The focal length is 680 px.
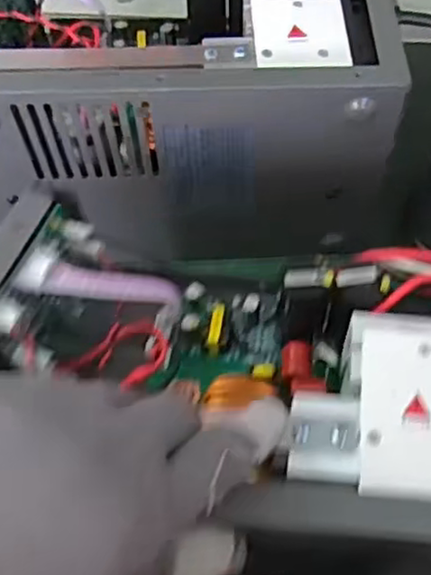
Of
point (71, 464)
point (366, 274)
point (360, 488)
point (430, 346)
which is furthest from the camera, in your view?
point (366, 274)

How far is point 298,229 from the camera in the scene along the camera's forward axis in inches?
17.64

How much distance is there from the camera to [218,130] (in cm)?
37.1

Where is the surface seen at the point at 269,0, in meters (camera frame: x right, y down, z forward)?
(0.032, -0.165, 0.395)

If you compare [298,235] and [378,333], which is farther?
[298,235]

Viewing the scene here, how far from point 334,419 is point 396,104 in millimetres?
181

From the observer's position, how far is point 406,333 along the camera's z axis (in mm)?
282

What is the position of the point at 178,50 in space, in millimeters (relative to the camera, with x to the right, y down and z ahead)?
(-19, -127, 372)

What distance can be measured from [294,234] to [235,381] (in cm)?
16.5

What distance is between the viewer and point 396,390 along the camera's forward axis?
0.881 ft

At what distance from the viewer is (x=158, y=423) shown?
0.707 ft

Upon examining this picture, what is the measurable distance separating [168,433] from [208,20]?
1.014 feet

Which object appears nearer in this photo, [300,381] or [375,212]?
[300,381]

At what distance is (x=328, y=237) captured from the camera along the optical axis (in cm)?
45.6

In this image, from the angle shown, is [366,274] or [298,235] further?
[298,235]

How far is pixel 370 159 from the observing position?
15.21 inches

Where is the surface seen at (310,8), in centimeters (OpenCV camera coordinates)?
(5.5, -16.1, 39.2)

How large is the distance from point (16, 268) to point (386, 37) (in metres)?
0.222

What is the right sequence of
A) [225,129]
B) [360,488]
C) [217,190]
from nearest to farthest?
1. [360,488]
2. [225,129]
3. [217,190]

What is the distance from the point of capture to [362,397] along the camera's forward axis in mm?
268

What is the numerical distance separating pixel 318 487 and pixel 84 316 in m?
0.166

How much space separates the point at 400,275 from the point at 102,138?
0.179 m

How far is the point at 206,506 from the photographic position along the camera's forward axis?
20.9 centimetres
